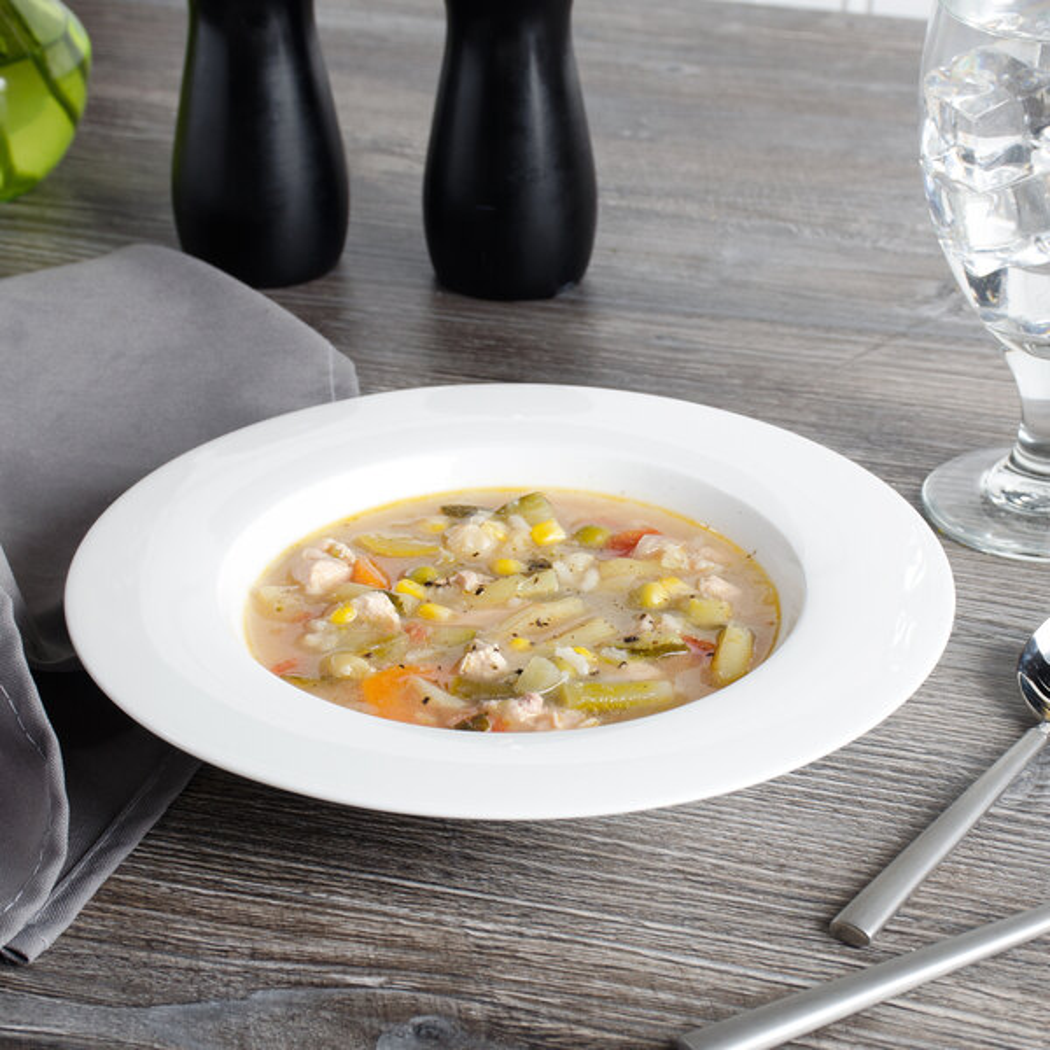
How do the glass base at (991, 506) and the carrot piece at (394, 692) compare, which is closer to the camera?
carrot piece
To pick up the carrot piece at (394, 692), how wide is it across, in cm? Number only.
1.8
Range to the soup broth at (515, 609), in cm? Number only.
62.3
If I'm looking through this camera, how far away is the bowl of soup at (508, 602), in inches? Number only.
24.7
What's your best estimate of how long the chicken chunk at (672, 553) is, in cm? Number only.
2.2
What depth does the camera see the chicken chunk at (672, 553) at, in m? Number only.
0.645
